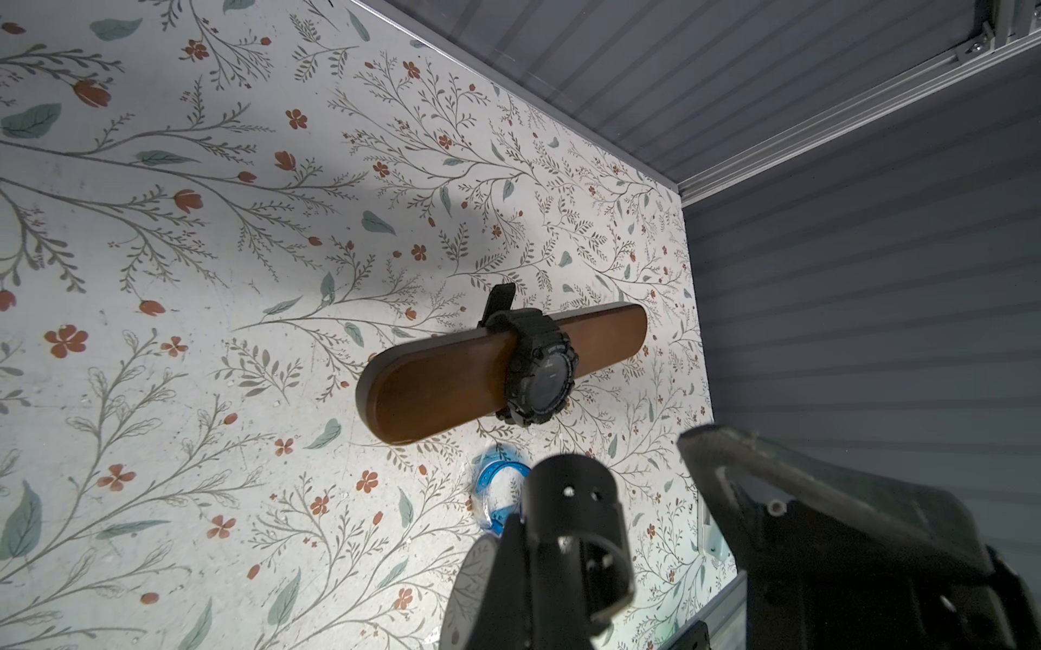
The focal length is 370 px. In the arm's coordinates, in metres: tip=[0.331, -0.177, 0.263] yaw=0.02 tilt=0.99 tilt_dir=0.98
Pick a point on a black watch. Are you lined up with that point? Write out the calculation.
Black watch: at (544, 362)
Spot straight below the gripper: (520, 530)
Gap right in the image ≈ 0.078 m
Gap up in the image ≈ 0.061 m
Image right, in the arm's axes = (cos(yaw), sin(yaw)) = (cos(0.02), sin(0.02)) = (1.000, 0.020)
Image up, in the arm's axes = (-sin(yaw), cos(yaw)) = (-0.020, 1.000)
Move = gap right × image right + gap up × image up = 0.078 × (1.000, 0.020) + 0.061 × (-0.020, 1.000) = (0.077, 0.063) m
Goal = tip + move = (0.331, -0.177) + (0.077, 0.063) = (0.408, -0.114) m
Length of the move = √(0.077² + 0.063²) = 0.099 m
Lined up (within 0.02 m)? 0.099 ≥ 0.02, so no
